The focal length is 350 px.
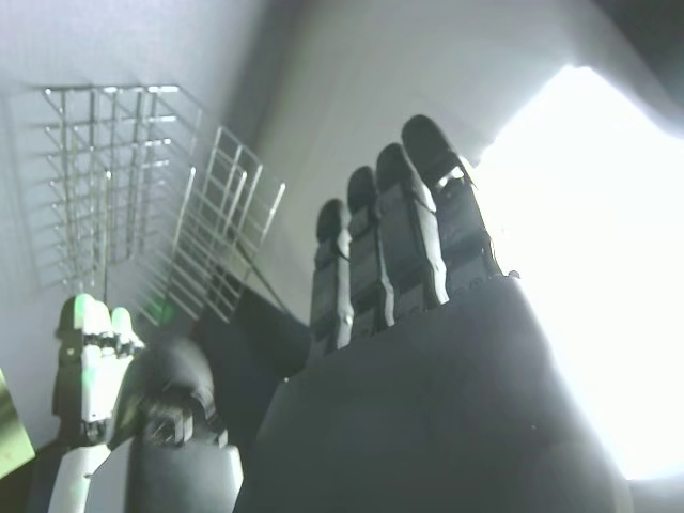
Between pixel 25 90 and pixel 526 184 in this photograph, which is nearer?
pixel 25 90

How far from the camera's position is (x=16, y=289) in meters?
0.338

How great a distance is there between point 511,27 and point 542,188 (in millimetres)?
164

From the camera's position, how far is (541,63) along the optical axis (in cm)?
33.9

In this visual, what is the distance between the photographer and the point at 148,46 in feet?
0.925

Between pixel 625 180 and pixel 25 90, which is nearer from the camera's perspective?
pixel 25 90

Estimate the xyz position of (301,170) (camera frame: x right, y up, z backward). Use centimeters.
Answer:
(-8.4, 13.3, -48.4)

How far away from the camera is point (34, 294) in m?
0.361

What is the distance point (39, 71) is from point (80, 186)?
0.109m

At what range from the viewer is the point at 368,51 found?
1.289 ft

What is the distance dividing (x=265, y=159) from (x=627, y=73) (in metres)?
0.425

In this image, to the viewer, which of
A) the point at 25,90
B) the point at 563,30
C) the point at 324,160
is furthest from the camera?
the point at 324,160

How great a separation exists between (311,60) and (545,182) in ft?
1.003

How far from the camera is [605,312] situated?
0.414 metres

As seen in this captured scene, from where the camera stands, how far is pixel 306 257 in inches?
21.40

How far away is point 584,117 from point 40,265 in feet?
1.845

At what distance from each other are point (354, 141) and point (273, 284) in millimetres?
281

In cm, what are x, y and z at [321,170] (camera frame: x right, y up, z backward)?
(-5.6, 13.1, -47.4)

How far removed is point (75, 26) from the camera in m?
0.234

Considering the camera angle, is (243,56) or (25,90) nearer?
(25,90)

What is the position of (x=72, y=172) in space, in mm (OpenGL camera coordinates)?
(-257, 83, -303)

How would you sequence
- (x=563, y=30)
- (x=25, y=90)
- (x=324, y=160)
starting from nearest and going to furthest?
(x=25, y=90), (x=563, y=30), (x=324, y=160)

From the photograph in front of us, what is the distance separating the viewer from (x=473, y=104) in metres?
0.375
